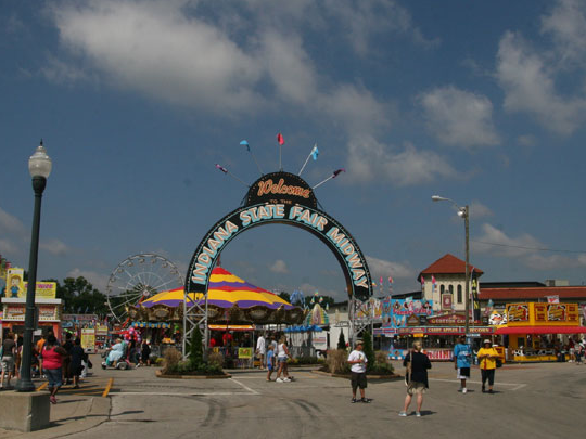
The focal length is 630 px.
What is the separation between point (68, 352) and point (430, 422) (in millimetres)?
11132

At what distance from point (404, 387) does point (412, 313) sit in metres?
26.8

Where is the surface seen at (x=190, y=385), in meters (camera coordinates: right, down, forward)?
(-3.55, 5.72, 21.95)

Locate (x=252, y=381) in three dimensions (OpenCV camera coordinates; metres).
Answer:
(-1.56, 6.15, 24.30)

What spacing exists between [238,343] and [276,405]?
33647mm

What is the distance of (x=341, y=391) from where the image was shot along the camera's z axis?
2008 cm

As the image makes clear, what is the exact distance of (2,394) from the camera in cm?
1101

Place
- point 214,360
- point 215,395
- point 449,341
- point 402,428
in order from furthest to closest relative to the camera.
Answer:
point 449,341
point 214,360
point 215,395
point 402,428

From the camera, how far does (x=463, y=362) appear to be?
20.4 meters

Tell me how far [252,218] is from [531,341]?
32876 millimetres

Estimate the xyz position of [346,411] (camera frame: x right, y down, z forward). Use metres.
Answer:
(1.24, 4.46, 14.93)

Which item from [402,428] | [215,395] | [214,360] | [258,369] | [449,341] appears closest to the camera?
[402,428]

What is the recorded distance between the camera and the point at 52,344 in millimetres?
15104

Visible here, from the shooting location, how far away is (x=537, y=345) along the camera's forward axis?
168 ft

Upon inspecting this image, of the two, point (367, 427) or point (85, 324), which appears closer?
point (367, 427)

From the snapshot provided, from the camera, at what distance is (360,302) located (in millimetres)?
29122

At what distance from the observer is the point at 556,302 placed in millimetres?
49279

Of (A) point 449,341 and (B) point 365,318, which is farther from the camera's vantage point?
(A) point 449,341

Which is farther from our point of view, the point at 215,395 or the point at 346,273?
the point at 346,273

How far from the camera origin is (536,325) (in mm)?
47366

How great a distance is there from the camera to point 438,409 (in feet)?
51.5

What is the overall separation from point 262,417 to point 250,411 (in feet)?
4.06

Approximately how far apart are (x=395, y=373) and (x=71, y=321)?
45.9 meters
